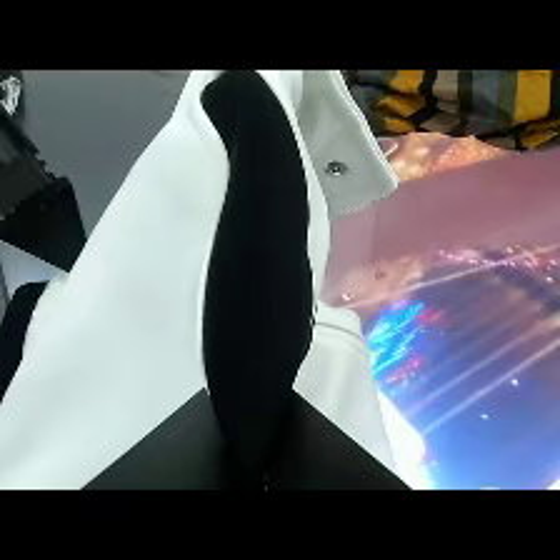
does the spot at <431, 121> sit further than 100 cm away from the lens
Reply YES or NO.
NO
